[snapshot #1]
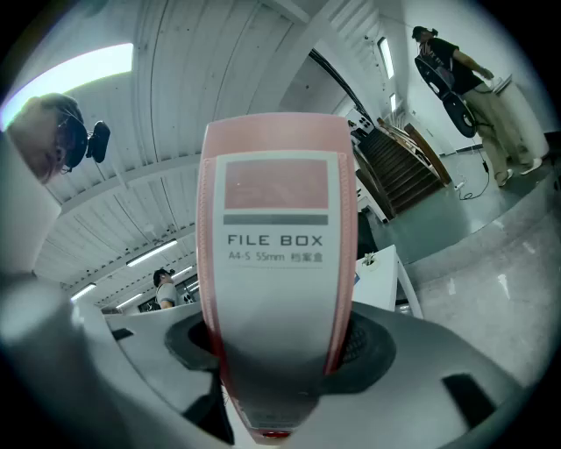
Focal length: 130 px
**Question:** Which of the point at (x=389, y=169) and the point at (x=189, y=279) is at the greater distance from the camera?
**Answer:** point at (x=189, y=279)

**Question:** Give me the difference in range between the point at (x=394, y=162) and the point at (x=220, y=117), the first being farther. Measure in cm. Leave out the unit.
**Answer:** 137

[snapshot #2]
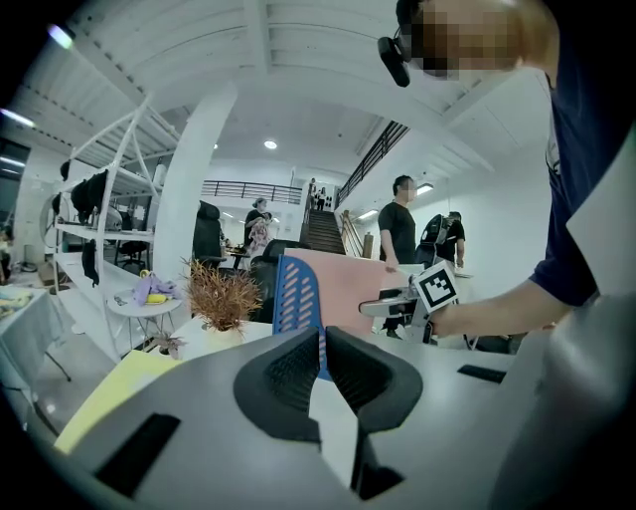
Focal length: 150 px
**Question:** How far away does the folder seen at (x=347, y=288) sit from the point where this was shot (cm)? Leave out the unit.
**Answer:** 31

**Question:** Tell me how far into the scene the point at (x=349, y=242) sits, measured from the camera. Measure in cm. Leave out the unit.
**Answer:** 406

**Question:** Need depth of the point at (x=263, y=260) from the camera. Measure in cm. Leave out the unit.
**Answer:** 99

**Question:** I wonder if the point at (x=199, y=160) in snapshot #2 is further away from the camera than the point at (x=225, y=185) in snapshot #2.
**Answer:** no

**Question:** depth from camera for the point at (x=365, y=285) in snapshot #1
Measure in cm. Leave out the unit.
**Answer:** 54

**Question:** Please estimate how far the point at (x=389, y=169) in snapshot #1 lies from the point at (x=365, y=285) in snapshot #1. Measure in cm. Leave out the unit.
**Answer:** 375

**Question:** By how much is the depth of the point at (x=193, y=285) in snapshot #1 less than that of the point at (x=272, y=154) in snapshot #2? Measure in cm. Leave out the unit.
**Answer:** 80

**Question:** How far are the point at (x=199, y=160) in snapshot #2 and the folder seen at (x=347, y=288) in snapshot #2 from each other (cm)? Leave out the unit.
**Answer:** 149

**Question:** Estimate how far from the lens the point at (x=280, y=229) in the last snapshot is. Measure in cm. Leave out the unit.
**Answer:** 609

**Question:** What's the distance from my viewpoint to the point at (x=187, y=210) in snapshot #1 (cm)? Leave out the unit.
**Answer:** 225

